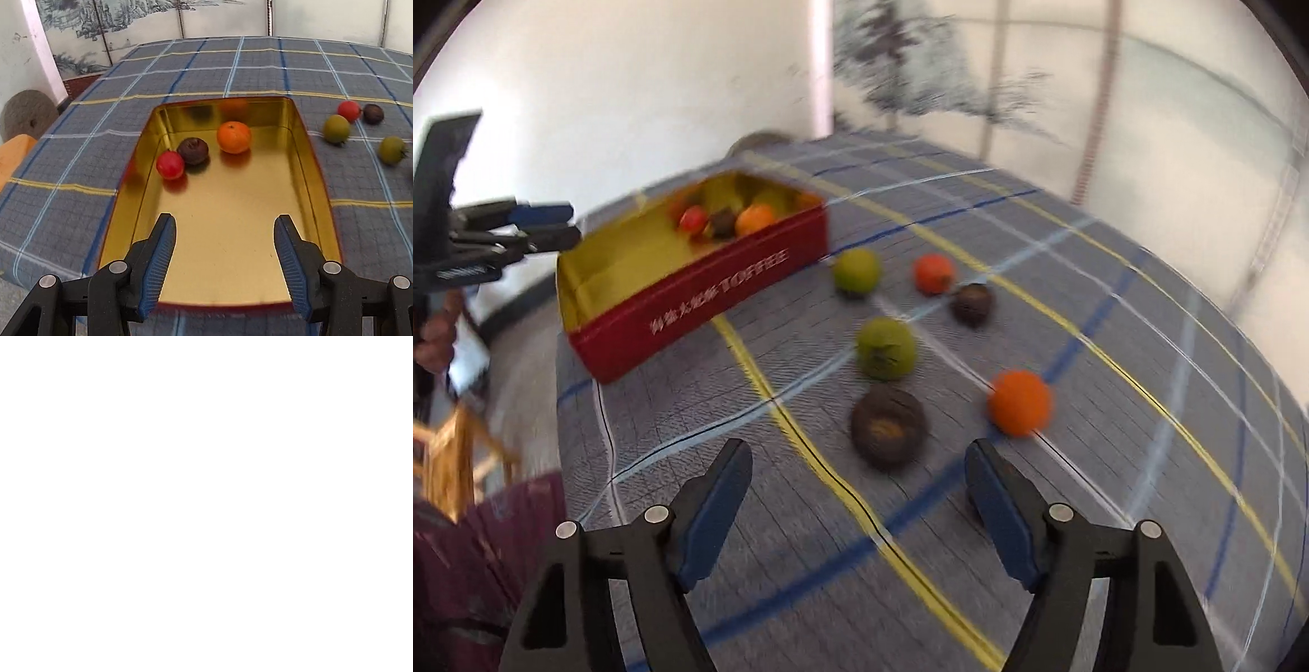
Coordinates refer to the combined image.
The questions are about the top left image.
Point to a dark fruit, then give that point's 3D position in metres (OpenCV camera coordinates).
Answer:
(193,151), at (-0.015, -0.018, 0.281)

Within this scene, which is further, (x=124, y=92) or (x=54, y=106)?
(x=54, y=106)

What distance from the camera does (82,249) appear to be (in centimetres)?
22.9

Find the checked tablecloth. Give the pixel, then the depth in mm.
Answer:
(263, 72), 447 mm

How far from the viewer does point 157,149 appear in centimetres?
30.6

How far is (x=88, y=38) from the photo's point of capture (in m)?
1.236

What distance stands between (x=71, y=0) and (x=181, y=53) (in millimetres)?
1116

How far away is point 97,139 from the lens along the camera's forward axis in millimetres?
361

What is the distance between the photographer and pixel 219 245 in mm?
218

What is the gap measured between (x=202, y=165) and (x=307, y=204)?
12.7cm

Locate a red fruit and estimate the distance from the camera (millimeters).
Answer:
[169,165], 265 millimeters

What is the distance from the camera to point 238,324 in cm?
16.4

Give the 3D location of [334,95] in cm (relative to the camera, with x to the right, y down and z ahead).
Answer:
(21.5, -12.2, 36.5)

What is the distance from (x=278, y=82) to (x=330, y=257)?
13.11 inches

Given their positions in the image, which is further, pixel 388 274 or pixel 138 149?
pixel 138 149

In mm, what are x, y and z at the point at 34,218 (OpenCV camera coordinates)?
(-228, 69, 264)

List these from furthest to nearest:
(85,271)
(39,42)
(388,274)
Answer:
(39,42)
(85,271)
(388,274)

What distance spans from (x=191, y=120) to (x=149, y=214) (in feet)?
0.449

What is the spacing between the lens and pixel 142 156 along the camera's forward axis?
266mm

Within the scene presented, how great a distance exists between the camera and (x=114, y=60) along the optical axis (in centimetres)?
132.9
